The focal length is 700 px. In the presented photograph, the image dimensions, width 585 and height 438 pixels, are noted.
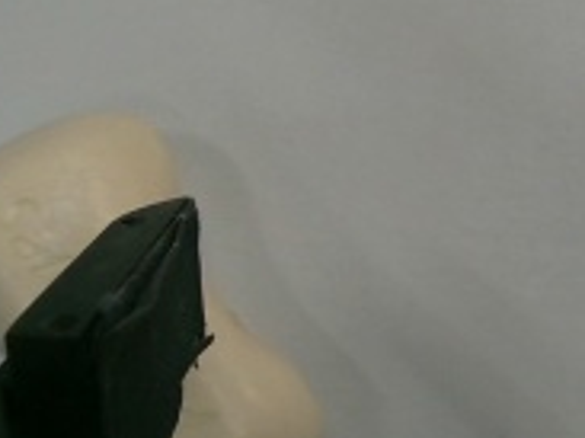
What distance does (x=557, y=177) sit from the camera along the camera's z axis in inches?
6.81

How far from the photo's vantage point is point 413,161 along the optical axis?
0.17 meters

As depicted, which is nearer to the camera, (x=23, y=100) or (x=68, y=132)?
(x=68, y=132)

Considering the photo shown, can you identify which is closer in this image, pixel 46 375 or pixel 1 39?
pixel 46 375

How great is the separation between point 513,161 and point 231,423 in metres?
0.10

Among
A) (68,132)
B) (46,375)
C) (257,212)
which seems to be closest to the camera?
(46,375)

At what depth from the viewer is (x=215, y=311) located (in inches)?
5.51

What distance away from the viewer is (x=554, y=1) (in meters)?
0.19

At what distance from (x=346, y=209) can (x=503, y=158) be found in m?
0.04

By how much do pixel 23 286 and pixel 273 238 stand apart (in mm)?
58

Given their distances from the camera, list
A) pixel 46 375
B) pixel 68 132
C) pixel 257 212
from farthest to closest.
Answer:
pixel 257 212, pixel 68 132, pixel 46 375

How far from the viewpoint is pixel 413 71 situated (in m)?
0.18

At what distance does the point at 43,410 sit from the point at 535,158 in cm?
14.1

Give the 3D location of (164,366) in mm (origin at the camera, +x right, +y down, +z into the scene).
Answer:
(-15, 17, 85)

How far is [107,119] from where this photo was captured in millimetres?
155

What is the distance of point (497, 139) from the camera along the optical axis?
0.18 metres

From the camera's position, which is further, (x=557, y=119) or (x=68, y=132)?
(x=557, y=119)

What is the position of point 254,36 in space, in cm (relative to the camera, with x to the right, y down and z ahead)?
(-1.0, -4.9, 18.6)

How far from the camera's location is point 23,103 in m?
0.18

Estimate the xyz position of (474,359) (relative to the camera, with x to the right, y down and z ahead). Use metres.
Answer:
(0.043, 0.033, 0.162)

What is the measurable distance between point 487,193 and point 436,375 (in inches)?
1.87

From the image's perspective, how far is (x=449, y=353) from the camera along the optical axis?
162 millimetres

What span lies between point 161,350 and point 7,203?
0.07m
